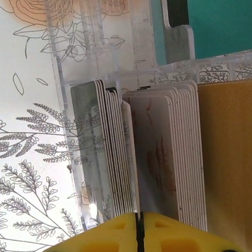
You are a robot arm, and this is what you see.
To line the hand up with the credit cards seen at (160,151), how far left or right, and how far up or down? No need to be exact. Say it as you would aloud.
Zero inches to the right; one inch up.
